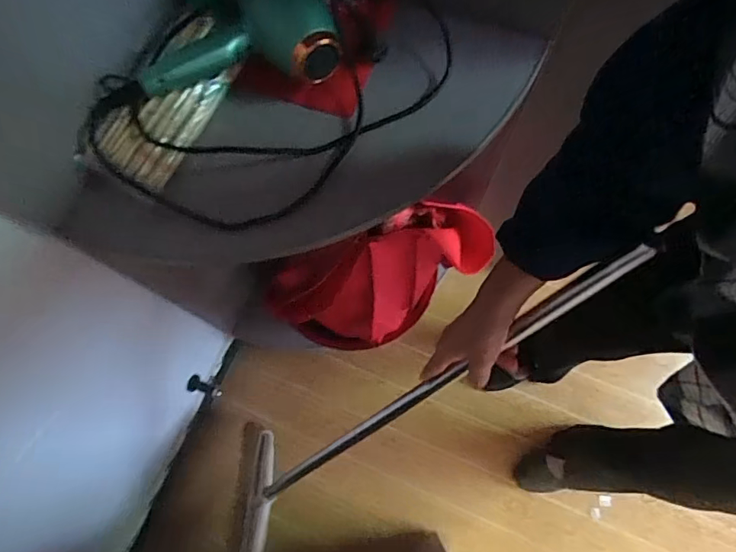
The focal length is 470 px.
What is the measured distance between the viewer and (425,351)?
1176mm

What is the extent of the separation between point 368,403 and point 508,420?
0.33 meters

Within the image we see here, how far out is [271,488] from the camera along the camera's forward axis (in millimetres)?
870

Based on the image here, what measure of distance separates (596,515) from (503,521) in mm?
199

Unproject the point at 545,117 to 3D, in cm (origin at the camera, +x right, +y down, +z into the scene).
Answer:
(26.6, -24.0, 72.8)

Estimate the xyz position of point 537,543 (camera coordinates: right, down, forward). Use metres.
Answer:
(0.363, 0.577, 1.041)

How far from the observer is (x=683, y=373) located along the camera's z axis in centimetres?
45.7

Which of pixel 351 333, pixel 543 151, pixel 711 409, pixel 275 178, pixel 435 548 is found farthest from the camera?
pixel 435 548

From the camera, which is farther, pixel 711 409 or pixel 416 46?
pixel 416 46

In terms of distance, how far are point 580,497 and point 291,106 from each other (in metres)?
1.01

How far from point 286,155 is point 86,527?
93.2 cm

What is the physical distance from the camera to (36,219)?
0.47m

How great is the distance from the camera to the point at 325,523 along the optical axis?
1035 mm

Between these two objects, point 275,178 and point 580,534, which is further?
point 580,534

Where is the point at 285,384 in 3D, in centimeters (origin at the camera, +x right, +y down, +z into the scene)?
(-19.9, 26.1, 112.8)

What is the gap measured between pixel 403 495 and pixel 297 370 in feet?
1.22

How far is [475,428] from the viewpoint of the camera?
1.11 meters

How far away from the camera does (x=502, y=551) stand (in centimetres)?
103.3

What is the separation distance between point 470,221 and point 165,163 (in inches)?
21.56

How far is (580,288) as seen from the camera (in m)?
0.47

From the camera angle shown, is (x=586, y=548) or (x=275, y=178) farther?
(x=586, y=548)

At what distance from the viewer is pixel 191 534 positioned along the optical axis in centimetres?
101.1

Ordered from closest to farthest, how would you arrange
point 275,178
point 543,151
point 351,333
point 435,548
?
point 275,178 → point 543,151 → point 351,333 → point 435,548
